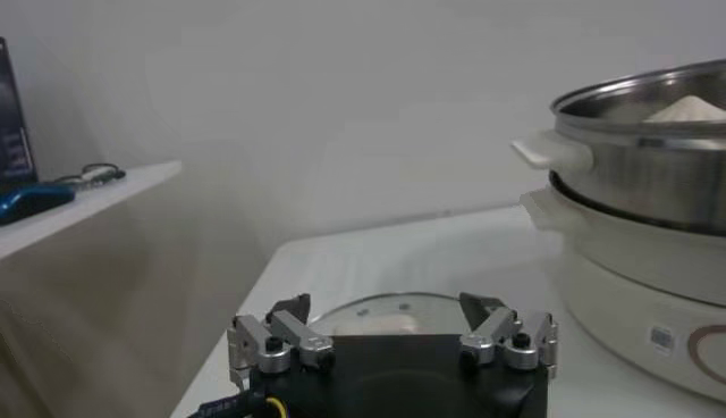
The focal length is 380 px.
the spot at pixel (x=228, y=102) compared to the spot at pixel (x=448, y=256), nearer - The spot at pixel (x=448, y=256).
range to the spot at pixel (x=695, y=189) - 24.0 centimetres.
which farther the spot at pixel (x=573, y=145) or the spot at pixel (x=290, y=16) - The spot at pixel (x=290, y=16).
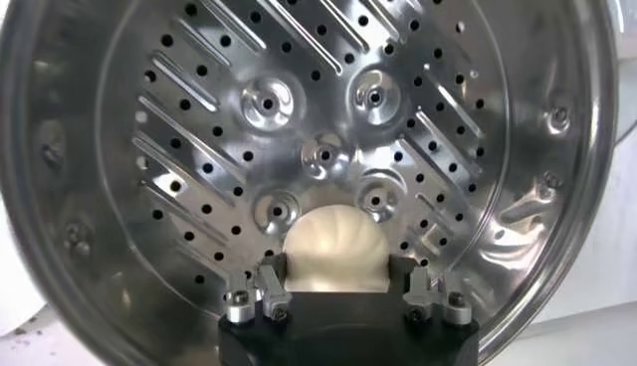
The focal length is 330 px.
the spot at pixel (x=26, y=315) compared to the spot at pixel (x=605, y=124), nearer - The spot at pixel (x=605, y=124).
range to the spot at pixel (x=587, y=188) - 19.8 centimetres.
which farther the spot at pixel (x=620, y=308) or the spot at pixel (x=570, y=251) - The spot at pixel (x=620, y=308).
